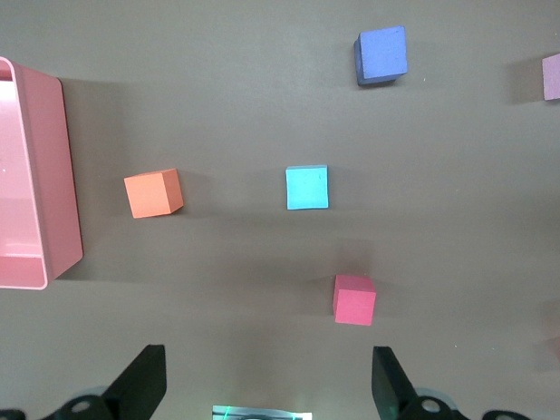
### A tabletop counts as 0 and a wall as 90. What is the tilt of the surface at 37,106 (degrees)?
around 83 deg

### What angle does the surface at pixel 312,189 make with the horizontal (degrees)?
around 1 deg

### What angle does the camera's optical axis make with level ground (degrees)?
around 76 deg

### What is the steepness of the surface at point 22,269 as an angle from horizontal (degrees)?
around 83 deg

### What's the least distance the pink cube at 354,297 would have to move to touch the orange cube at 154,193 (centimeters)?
around 27.6 centimetres

